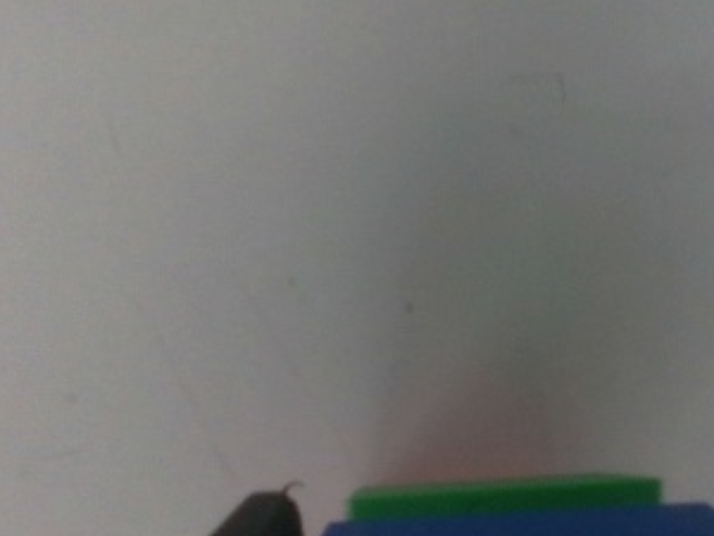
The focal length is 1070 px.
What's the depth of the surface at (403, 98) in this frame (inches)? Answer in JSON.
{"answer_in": 10.4}
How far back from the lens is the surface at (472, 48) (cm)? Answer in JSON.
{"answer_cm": 26.6}
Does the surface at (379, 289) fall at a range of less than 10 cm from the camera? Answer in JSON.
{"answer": false}
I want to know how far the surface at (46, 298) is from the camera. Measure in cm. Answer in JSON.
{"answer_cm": 26.2}
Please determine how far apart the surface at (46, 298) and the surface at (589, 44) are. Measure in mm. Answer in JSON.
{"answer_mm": 143}
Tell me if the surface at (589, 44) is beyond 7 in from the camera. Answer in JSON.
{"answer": true}
